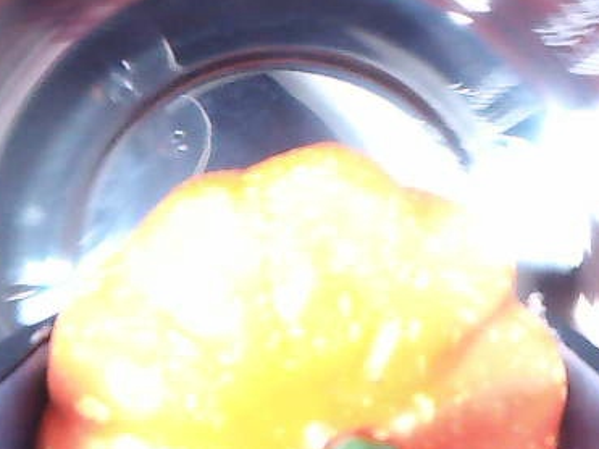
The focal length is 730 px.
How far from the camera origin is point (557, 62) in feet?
0.600

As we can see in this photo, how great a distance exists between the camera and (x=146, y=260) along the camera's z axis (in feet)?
0.320

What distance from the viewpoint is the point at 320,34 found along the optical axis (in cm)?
20.3

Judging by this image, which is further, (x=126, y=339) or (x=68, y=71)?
(x=68, y=71)

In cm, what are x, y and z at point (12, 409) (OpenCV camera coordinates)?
(-3.9, 2.5, 10.0)

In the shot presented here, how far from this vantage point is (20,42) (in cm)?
17.4

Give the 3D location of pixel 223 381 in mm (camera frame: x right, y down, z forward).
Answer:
(-10, 20, 92)

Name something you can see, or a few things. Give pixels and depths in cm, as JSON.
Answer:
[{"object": "shiny pot bowl", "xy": [175, 42], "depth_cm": 19.7}, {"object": "pumpkin", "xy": [302, 357], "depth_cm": 9.2}]

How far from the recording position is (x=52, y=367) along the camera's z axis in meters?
0.100

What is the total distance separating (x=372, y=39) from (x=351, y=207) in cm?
11.7

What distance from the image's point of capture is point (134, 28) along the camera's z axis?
189mm

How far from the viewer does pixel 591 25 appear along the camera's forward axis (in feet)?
0.562

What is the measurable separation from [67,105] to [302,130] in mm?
67

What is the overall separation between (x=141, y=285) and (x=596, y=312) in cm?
13.7

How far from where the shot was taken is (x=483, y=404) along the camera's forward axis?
3.76 inches

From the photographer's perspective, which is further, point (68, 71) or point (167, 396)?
point (68, 71)

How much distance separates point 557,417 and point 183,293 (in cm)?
5.6

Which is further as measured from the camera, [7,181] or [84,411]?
[7,181]
